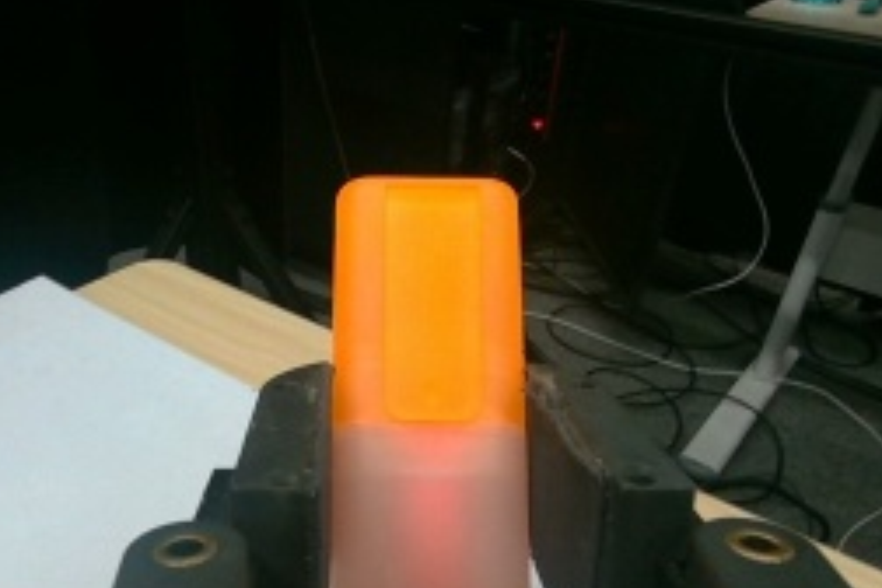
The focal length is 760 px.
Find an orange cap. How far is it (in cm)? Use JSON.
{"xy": [428, 288], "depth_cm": 9.4}
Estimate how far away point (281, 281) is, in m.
1.53
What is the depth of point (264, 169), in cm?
154.4
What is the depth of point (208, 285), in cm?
55.4
